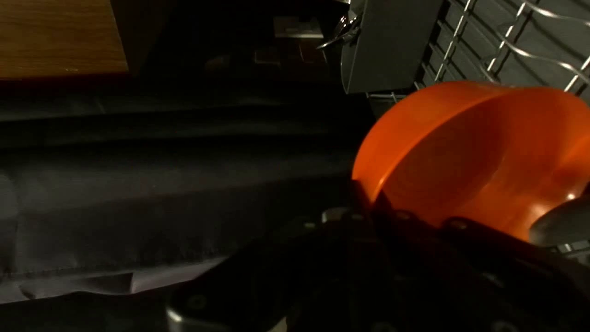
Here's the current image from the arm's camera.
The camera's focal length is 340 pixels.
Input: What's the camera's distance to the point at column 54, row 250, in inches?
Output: 13.3 inches
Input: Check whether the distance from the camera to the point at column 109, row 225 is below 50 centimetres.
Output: yes
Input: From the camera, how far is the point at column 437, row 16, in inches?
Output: 17.2 inches
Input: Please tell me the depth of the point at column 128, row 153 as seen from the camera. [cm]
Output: 38.0 centimetres
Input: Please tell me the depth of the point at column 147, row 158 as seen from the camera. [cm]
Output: 37.6 centimetres
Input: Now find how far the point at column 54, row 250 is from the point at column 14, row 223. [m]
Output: 0.047 metres
